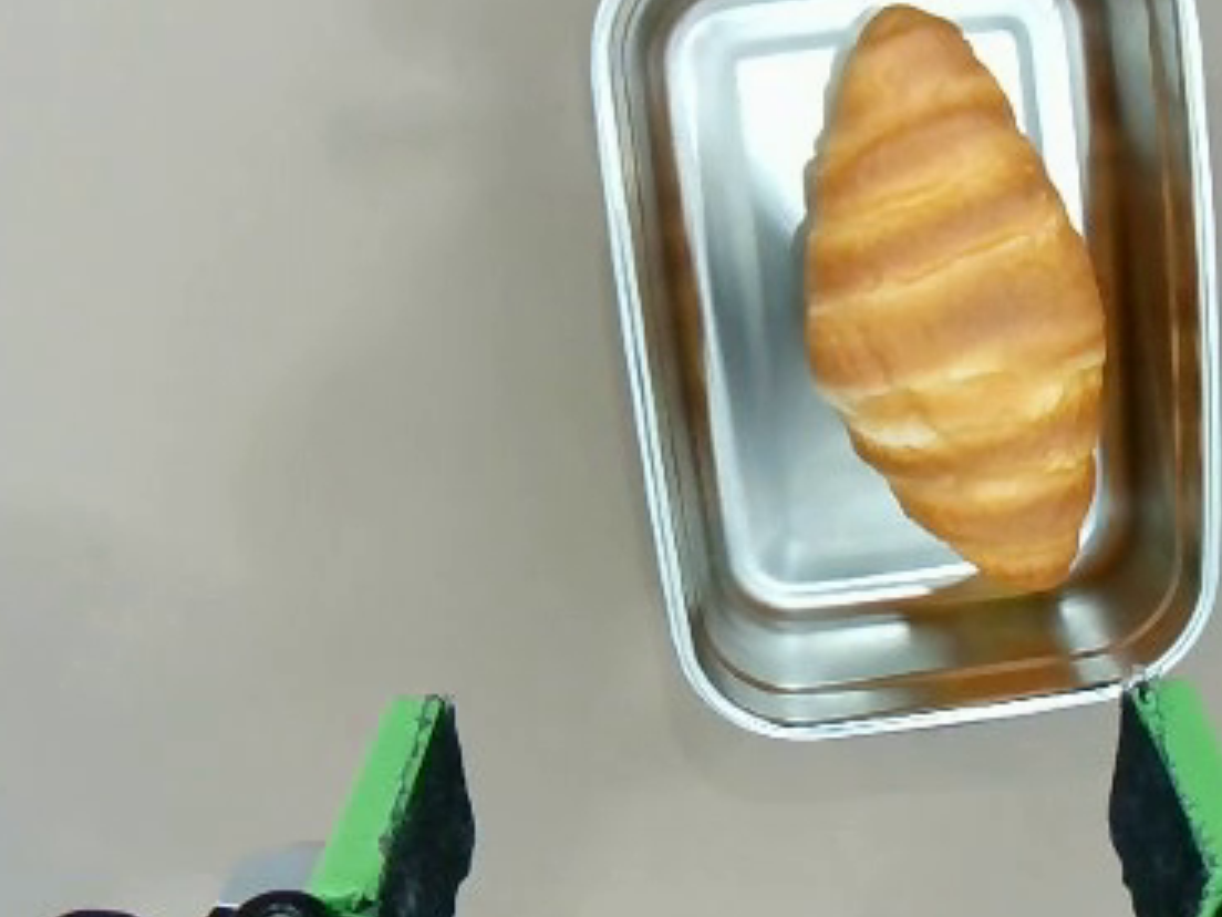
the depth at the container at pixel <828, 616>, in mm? 325 mm
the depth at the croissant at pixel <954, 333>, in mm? 258 mm
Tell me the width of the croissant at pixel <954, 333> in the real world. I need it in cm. 7 cm
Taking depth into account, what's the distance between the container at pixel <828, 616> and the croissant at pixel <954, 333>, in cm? 10 cm
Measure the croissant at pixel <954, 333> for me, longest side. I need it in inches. 5 in
